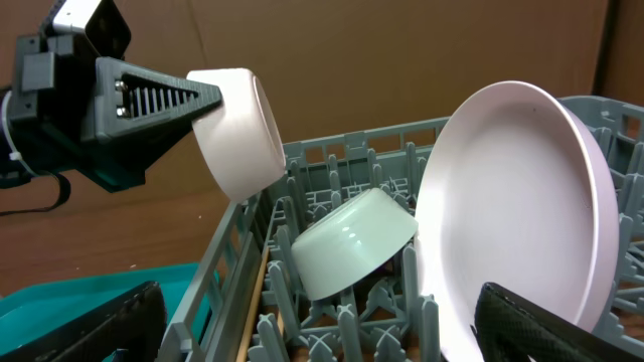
[INFO] finger-to-plate @ (517, 206) gap: 17.4 centimeters
[INFO] the small white bowl @ (356, 237) lateral position vs fingertips: Right by 2.7 centimeters
[INFO] remaining stroke from the fingertips to the small white bowl @ (356, 237): 12.8 centimeters
